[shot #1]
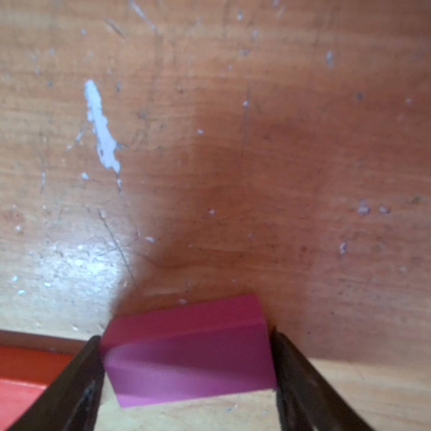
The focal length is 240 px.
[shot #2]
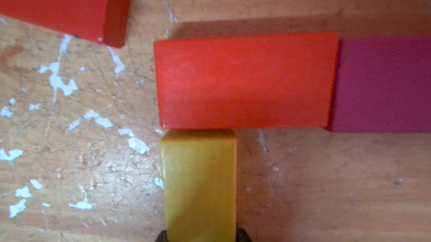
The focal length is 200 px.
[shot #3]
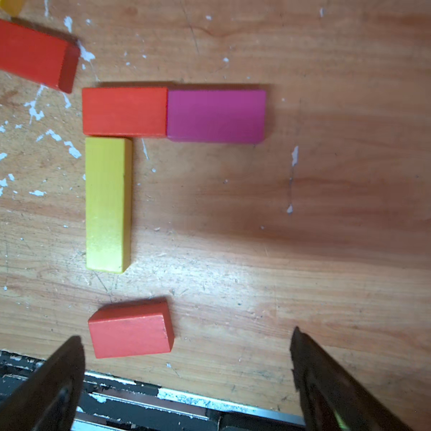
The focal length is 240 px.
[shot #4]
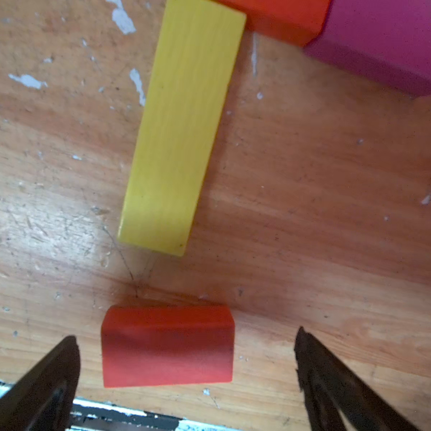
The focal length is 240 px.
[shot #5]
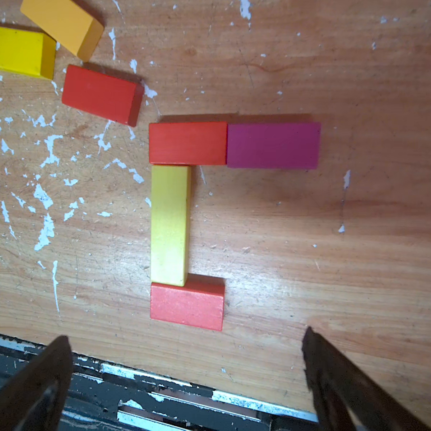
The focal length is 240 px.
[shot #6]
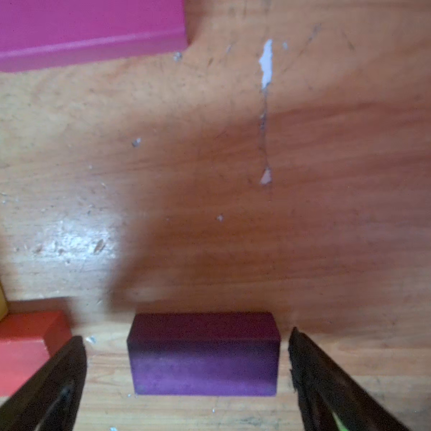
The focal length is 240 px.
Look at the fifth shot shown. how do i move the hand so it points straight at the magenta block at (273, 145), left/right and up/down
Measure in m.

right: 0.056 m and up: 0.051 m

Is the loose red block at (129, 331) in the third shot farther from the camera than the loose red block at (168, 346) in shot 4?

yep

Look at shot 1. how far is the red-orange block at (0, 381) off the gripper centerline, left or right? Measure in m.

left: 0.075 m

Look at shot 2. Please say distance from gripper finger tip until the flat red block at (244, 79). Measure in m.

0.074 m

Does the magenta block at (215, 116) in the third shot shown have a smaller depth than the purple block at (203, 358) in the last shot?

nope

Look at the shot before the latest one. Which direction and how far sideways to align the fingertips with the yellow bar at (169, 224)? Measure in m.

left: 0.016 m

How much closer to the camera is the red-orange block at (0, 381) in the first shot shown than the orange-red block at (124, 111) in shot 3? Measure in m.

0.063 m

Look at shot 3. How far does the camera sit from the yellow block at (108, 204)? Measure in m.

0.169 m

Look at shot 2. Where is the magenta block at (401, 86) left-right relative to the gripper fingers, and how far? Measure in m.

right: 0.062 m

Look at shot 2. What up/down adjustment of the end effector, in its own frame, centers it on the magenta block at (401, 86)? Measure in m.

up: 0.072 m

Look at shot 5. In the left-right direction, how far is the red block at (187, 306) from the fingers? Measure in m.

left: 0.003 m

